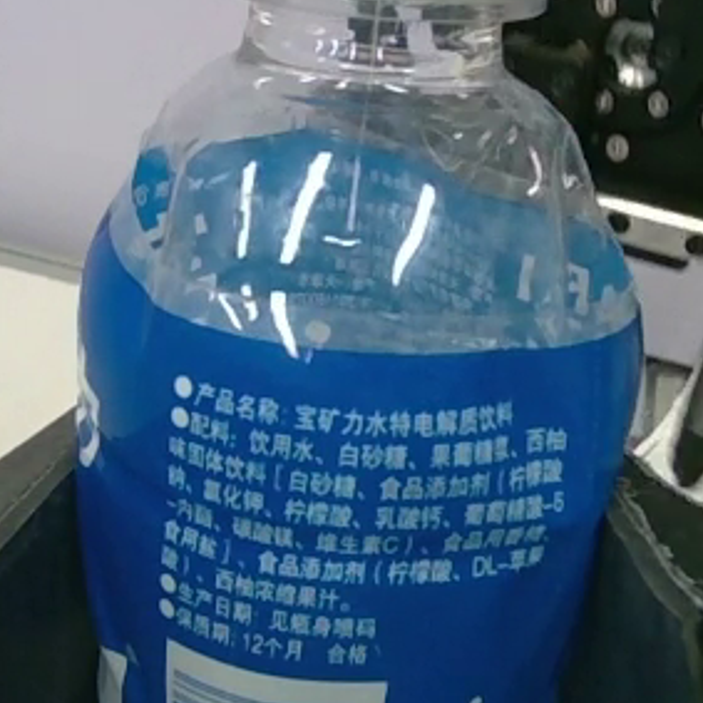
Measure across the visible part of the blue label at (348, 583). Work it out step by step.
True size ≈ 4.8 cm
Edge pixels: (83, 535), (571, 624)
Size in the image = √((571 − 83)² + (624 − 535)²) = 496 px
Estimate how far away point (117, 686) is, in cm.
10.8
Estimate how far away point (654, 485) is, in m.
0.11
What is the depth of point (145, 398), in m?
0.09
